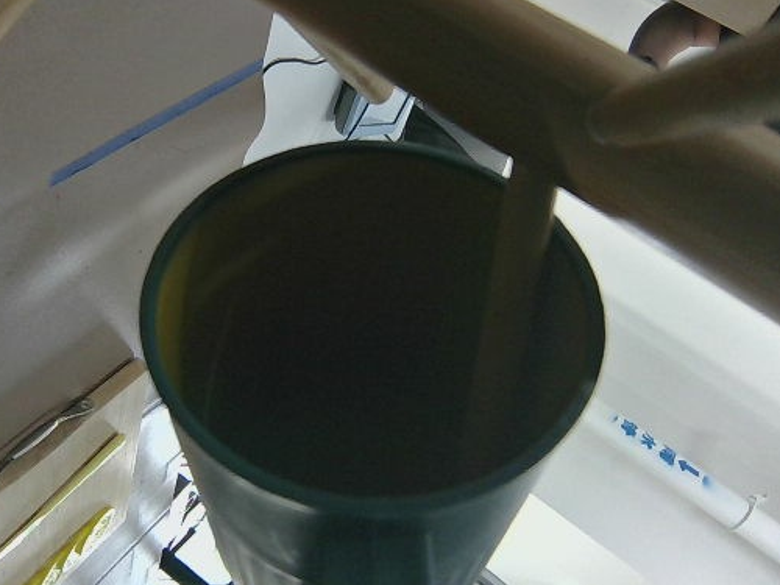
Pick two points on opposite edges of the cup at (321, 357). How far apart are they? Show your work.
Real size ≈ 7.0 cm
Edge pixels: (156, 252), (528, 489)
Apparent size = sqrt((528 - 156)^2 + (489 - 252)^2) = 441 px
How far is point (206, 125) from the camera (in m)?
0.510
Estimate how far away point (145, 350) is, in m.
0.114
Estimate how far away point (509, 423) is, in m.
0.139
